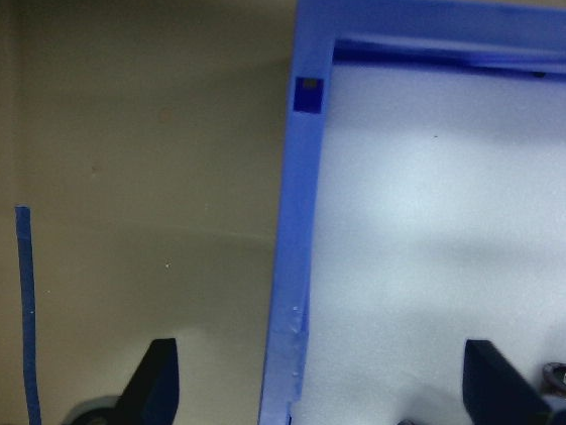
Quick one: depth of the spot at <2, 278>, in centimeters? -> 30 cm
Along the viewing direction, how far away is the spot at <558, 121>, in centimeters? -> 25 cm
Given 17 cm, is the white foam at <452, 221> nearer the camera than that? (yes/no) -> no
